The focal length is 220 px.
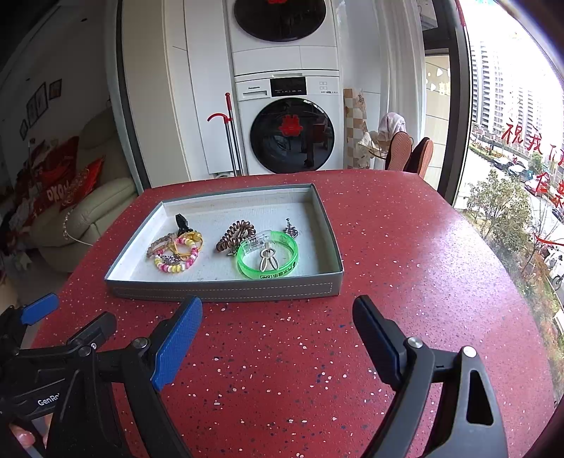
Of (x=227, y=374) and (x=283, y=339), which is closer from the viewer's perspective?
(x=227, y=374)

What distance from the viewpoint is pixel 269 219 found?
346 millimetres

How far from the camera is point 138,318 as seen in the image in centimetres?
21.3

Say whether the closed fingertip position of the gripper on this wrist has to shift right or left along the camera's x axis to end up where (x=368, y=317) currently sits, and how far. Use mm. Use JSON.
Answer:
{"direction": "right", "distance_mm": 39}

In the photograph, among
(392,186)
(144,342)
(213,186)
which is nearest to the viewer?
(144,342)

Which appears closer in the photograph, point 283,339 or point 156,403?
point 156,403

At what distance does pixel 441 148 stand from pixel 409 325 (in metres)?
1.589

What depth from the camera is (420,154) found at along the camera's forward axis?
0.760m

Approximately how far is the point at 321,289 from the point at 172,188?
49.1 cm

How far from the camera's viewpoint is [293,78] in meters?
0.957

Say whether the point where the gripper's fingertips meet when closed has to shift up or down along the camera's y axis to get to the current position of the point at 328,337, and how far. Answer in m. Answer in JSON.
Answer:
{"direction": "down", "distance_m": 0.054}

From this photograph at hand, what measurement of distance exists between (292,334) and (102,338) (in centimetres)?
16.5

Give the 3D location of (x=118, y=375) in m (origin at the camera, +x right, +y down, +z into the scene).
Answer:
(-0.058, 0.050, 0.052)

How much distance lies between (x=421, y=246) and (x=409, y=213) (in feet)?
0.297

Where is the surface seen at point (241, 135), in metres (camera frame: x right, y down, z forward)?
(-0.209, -0.633, 1.193)

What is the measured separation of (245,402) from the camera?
14.2 centimetres

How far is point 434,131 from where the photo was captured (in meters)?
1.037

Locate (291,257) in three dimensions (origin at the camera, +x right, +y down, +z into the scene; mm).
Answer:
(19, 21, 269)

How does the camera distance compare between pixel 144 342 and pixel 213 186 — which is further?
pixel 213 186

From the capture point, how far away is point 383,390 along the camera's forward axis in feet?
0.438

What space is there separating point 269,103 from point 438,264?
3.873ft

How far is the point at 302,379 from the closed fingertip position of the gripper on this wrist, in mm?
88

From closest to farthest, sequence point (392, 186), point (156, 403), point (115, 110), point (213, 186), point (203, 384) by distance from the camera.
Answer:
point (156, 403) < point (203, 384) < point (392, 186) < point (213, 186) < point (115, 110)

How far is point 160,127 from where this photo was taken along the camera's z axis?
0.872 meters

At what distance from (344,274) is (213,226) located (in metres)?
0.221

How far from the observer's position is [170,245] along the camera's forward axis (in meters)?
0.299

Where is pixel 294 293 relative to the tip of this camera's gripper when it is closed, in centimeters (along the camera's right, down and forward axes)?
(1.7, 1.7, 8.7)
